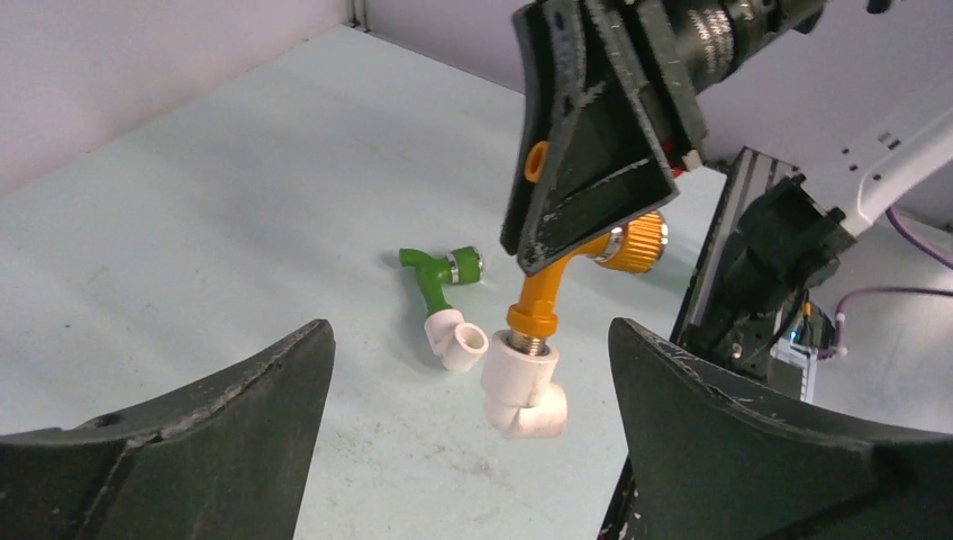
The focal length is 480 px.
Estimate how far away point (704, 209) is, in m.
0.64
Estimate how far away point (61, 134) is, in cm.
57.0
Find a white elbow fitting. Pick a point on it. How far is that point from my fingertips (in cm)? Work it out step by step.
Where the fingertips would meet: pixel (471, 328), depth ≈ 14.9 cm
White elbow fitting: pixel (457, 340), depth ≈ 41.2 cm
Ahead = object depth − fingertip depth = 41.2 − 14.9 = 26.3 cm
Right of the fingertips ≈ -1.6 cm
Down from the fingertips ≈ 4.1 cm
Straight-line distance = √(ahead² + right² + down²) = √(26.3² + (-1.6)² + 4.1²) = 26.7 cm
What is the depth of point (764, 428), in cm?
7.1
